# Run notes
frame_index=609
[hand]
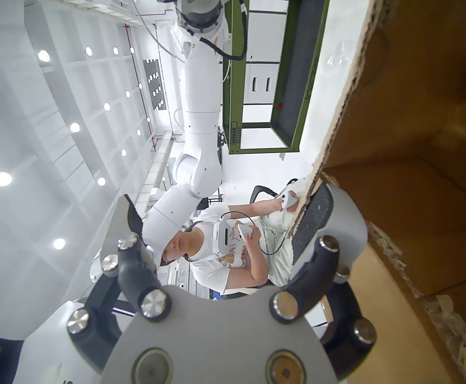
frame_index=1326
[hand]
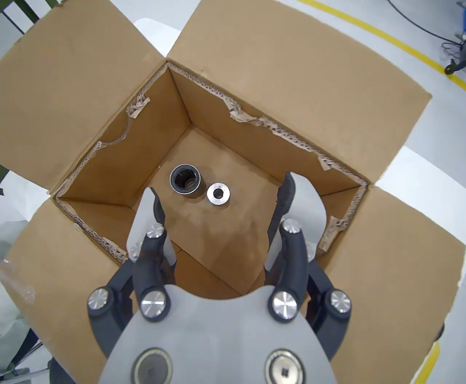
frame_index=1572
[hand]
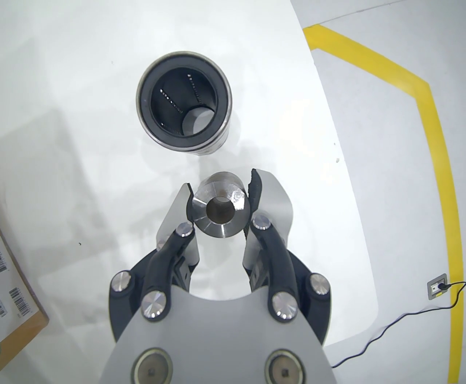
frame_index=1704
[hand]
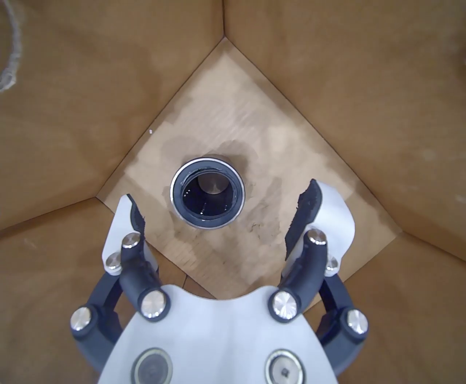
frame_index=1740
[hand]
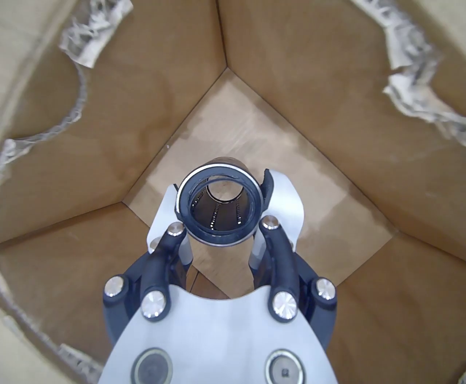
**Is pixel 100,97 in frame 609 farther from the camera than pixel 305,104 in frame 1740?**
Yes.

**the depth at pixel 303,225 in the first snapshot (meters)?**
0.09

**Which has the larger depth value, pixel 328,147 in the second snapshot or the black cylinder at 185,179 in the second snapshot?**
black cylinder at 185,179 in the second snapshot

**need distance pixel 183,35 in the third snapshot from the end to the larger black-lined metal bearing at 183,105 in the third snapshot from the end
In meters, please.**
0.07

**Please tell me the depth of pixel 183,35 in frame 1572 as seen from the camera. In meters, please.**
0.15

